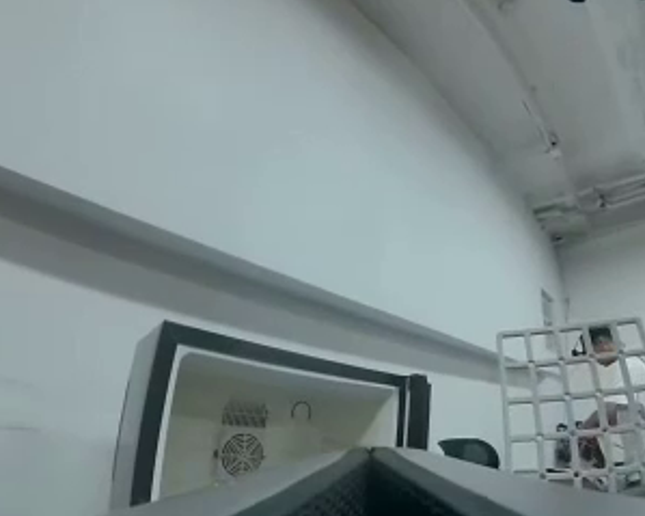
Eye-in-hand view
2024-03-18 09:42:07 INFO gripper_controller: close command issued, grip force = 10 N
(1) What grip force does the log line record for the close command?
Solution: The log line records a grip force of 10 N.
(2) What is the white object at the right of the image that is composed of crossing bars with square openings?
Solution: It is a white lattice panel resembling a grid or rack.
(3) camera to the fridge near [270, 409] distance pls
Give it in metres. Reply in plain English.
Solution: The fridge near [270, 409] sits 0.593 m from the camera.
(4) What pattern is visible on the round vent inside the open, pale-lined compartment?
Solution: The round vent has a pattern of slots arranged in a circle.
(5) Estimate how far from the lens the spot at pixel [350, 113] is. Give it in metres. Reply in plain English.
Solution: The camera depth at the spot at pixel [350, 113] is 1.277 m.
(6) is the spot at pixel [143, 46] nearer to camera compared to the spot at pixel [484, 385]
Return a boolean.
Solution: true
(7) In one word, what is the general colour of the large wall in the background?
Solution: White
